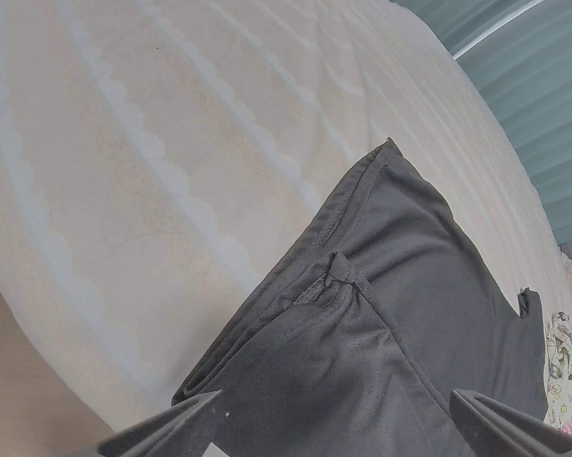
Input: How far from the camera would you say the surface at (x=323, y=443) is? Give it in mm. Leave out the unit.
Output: 110
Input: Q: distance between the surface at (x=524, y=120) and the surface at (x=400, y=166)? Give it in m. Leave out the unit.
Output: 1.512
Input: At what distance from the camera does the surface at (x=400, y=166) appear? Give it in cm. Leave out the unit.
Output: 23.3
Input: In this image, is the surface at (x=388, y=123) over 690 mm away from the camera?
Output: No.
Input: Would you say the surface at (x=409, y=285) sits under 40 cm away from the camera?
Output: Yes.
